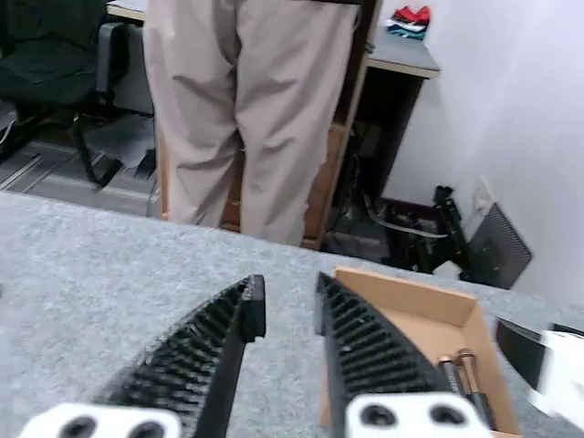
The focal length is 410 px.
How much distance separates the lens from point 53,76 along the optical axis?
1.239 meters

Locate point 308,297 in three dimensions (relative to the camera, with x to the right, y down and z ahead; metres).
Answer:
(0.030, 0.088, 0.442)

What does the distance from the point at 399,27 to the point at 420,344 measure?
125.0 centimetres

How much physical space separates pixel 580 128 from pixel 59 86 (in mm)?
1366

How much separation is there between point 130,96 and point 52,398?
4.239ft

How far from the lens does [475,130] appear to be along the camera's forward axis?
1.323 m

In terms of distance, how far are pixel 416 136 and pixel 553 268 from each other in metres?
0.615

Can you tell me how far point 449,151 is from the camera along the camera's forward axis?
1.389 m

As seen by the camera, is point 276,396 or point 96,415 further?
point 276,396

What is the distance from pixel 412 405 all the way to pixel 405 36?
149.4 centimetres

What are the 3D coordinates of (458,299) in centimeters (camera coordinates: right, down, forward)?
(18.0, 8.6, 42.1)

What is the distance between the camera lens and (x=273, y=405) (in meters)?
0.343

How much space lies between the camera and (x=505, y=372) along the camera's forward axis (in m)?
0.385

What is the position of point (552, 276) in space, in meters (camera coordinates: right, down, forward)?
(0.599, 0.137, 0.915)

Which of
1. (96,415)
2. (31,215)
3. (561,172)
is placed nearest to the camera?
(96,415)

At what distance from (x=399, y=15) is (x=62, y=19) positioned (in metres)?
1.049

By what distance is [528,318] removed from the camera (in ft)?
1.449

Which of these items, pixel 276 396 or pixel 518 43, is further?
pixel 518 43

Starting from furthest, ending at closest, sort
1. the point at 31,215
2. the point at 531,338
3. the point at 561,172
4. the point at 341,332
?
1. the point at 561,172
2. the point at 31,215
3. the point at 531,338
4. the point at 341,332

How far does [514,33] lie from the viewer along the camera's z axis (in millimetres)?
1141

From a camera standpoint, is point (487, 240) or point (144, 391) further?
point (487, 240)

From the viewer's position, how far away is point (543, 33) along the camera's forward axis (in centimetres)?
107.8

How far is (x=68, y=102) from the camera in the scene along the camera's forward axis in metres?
1.208
